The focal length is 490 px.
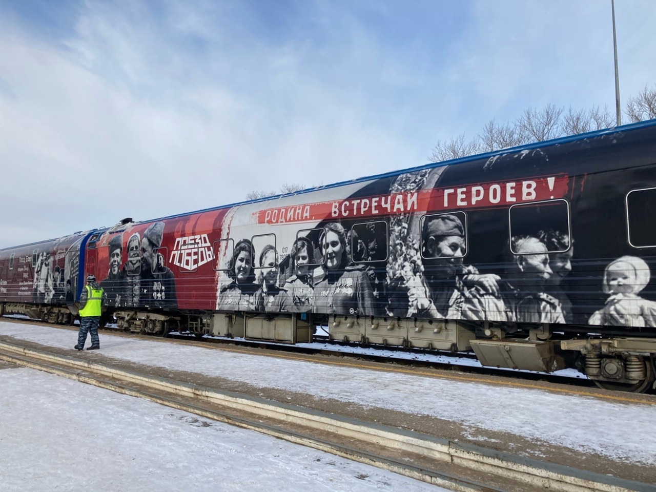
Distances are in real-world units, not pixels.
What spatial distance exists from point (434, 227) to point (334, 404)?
3943 mm

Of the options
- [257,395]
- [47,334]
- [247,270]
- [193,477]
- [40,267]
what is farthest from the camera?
[40,267]

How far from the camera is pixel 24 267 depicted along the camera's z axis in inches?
882

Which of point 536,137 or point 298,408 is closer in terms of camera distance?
point 298,408

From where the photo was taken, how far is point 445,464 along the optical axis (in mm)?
4242

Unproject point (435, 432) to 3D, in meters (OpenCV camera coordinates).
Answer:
(1.01, 1.76, 4.61)

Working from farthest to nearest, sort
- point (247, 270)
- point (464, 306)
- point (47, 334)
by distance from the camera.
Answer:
point (47, 334)
point (247, 270)
point (464, 306)

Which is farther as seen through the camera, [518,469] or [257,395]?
[257,395]

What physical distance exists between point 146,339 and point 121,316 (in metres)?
3.39

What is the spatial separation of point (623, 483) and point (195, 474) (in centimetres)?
320

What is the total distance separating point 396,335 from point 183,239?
24.1 feet

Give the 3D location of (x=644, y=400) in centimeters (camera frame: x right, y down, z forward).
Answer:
(372, 182, 576)

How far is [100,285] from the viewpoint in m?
17.2

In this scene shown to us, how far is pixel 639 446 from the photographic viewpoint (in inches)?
165

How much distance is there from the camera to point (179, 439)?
15.9 ft

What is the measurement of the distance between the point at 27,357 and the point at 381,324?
25.0ft

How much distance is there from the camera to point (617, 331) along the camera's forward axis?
6.78 meters

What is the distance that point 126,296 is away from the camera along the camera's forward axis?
625 inches

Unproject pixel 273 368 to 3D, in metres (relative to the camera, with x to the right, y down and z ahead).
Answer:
(-0.91, 2.07, 8.27)

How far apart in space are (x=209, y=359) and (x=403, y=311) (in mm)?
3837

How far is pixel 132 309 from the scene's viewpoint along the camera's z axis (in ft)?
53.6

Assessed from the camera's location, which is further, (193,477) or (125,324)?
(125,324)

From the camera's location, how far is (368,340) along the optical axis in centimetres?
959
